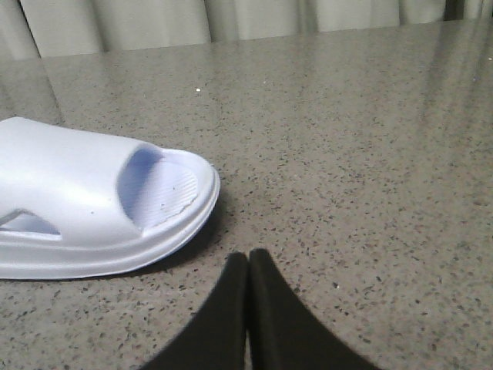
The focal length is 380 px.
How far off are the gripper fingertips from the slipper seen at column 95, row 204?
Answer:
Roughly 98 millimetres.
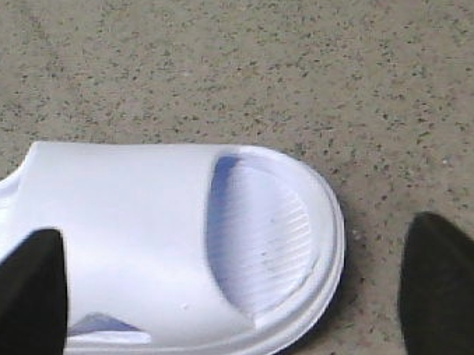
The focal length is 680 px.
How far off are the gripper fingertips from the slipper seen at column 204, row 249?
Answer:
Roughly 132 millimetres.
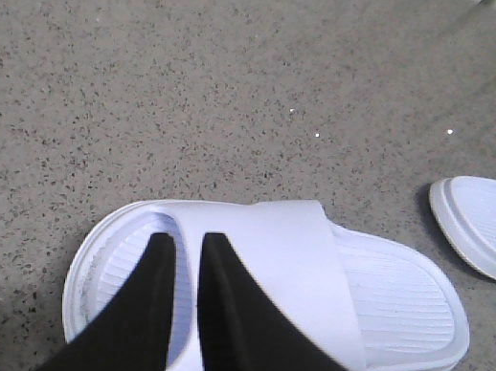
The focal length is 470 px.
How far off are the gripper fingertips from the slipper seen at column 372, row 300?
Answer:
Roughly 174 millimetres.
